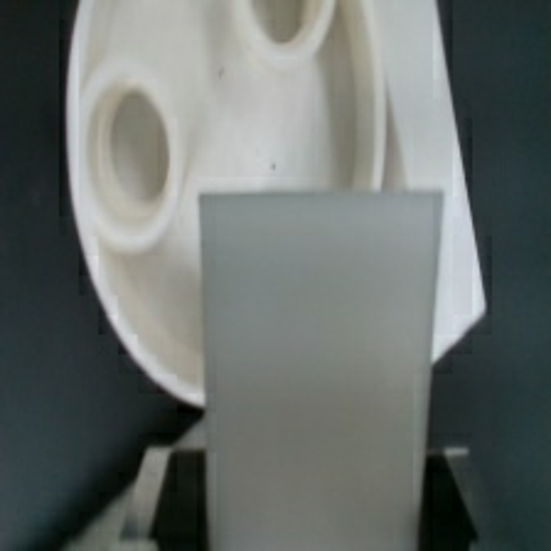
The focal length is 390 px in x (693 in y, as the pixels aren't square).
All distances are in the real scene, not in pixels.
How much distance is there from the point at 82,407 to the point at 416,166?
0.457 ft

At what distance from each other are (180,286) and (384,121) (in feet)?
0.270

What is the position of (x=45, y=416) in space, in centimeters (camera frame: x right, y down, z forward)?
(-9.3, 3.3, 15.6)

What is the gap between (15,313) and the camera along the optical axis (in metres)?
0.150

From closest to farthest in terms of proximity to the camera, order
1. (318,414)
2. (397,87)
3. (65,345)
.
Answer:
(318,414) → (397,87) → (65,345)

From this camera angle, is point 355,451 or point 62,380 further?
point 62,380

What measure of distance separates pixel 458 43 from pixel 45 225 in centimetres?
17.1

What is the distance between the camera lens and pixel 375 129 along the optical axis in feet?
0.448

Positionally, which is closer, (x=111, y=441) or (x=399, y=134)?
(x=399, y=134)

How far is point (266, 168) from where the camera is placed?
151 mm

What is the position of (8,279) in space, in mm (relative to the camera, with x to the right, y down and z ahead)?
(-103, 2, 148)

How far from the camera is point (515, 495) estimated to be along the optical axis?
19.6 cm

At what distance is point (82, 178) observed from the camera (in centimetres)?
12.3

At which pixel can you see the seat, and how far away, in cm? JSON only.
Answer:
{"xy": [222, 148], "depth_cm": 14.7}

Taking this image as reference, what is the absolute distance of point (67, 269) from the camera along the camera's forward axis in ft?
0.494

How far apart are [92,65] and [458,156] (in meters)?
0.126

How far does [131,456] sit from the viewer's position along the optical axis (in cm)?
16.3

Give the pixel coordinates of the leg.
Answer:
(321,345)

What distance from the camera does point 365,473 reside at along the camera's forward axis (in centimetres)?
7.1
